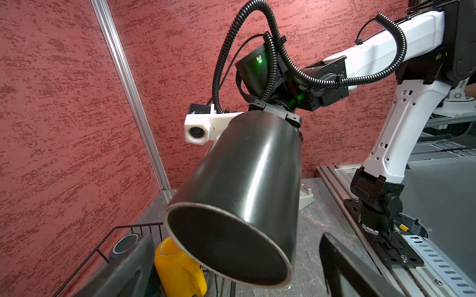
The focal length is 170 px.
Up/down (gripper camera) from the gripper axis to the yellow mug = Down
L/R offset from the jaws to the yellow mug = 101 mm to the left
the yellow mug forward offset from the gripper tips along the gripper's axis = 121 mm
